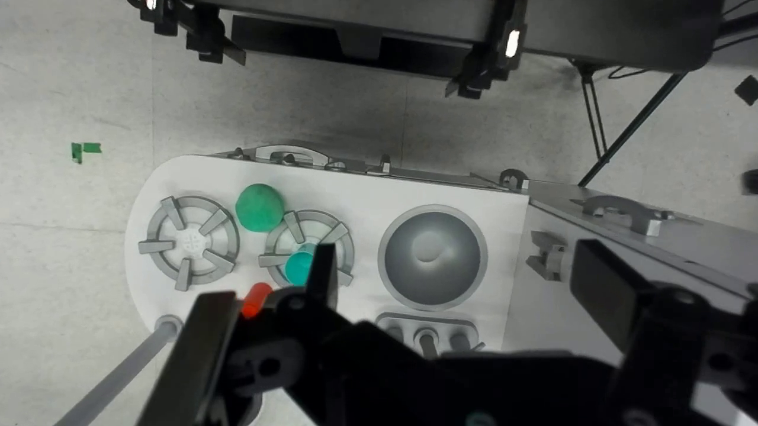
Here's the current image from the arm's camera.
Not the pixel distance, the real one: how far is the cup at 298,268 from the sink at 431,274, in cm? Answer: 20.7 centimeters
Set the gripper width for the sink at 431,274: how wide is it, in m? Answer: 0.163 meters
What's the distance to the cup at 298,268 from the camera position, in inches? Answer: 22.9 inches
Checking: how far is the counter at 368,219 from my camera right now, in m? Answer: 0.641 meters
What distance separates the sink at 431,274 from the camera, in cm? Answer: 66.7 centimeters
